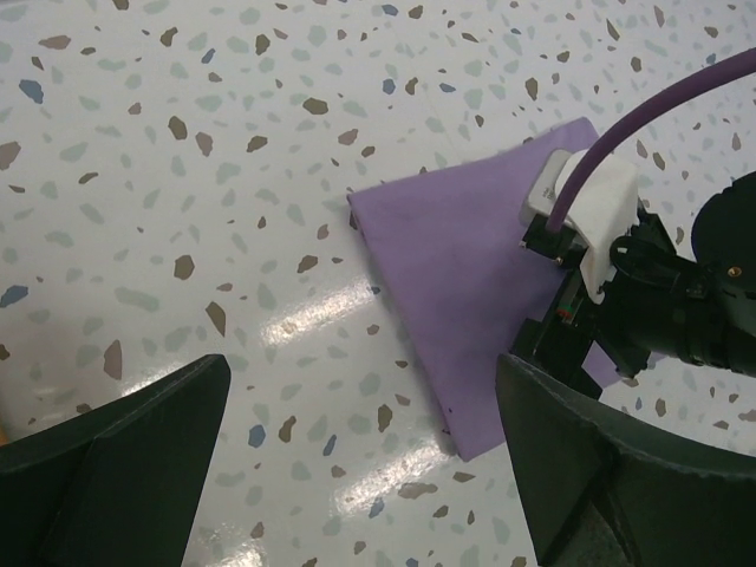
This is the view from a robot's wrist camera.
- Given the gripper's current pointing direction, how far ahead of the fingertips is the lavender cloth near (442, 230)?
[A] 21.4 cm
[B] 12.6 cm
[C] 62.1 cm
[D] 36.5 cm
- A
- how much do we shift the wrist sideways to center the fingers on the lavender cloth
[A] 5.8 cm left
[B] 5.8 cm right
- B
